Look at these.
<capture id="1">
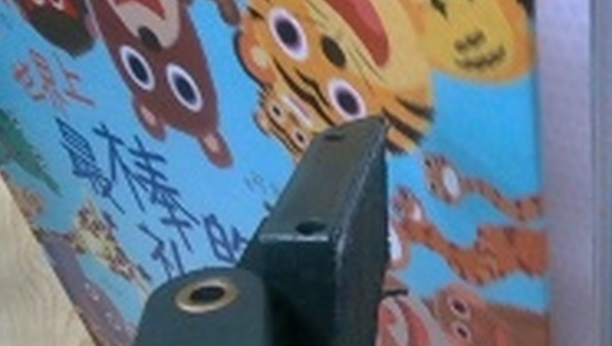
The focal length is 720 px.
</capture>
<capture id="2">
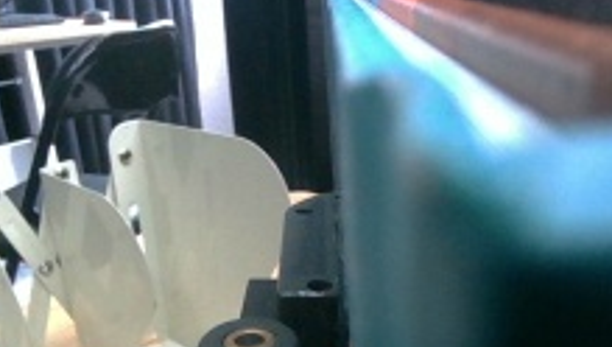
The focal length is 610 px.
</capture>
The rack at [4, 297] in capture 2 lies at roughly 28.2 cm from the camera.
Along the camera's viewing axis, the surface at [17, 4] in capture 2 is 210.1 cm out.
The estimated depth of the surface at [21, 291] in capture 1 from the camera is 44.4 cm.
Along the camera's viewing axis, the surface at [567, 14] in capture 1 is 9.4 cm out.
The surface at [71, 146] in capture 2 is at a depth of 233.8 cm.
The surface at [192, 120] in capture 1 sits 19.3 cm from the camera.
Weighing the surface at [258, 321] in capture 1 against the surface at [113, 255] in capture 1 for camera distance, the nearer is the surface at [258, 321] in capture 1.
